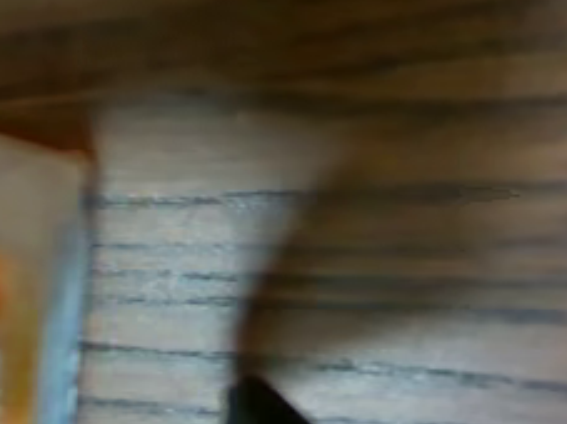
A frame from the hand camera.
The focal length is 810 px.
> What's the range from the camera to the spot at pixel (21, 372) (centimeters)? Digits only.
8.6
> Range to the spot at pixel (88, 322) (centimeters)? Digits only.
10.1
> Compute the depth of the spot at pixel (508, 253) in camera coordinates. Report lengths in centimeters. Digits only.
9.3
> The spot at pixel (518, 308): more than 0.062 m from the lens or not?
Yes
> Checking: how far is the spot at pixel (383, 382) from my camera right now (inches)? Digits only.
4.1
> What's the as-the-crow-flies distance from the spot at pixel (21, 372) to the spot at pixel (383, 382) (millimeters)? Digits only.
43
